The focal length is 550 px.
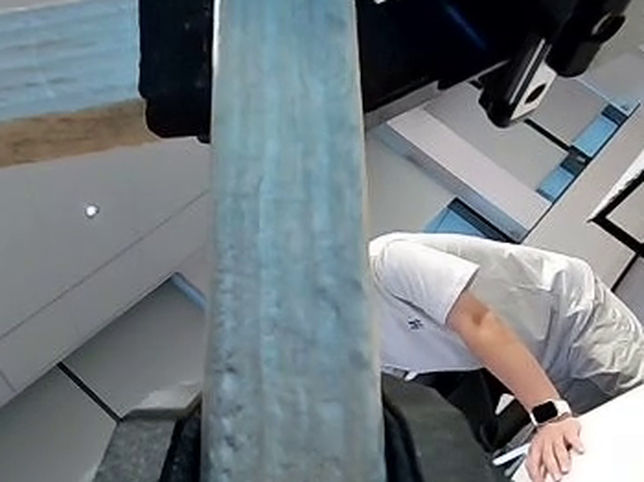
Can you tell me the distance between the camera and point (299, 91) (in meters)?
0.10

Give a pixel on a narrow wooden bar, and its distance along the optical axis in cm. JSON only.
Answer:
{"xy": [289, 337], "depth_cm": 7.3}

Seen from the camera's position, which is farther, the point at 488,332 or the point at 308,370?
the point at 488,332

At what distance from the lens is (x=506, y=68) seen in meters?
0.16

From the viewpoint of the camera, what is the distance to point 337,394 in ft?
0.23

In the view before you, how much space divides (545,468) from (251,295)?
0.97m

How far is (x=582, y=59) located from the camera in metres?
0.15

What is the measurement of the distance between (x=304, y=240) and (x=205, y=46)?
0.06 meters

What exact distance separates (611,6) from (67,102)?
12.1 cm

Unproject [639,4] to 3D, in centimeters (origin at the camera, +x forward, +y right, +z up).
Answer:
(15.0, 7.3, 5.3)

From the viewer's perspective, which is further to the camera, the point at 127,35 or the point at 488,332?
the point at 488,332

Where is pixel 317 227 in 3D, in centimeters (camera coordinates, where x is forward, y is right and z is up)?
(8.3, -0.1, 0.2)

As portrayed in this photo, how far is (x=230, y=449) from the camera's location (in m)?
0.07

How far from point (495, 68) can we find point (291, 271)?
10.4 cm

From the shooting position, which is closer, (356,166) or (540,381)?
(356,166)

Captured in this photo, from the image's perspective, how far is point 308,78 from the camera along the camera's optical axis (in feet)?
0.32

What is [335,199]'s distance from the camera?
0.282ft

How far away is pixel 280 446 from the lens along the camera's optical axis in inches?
2.58
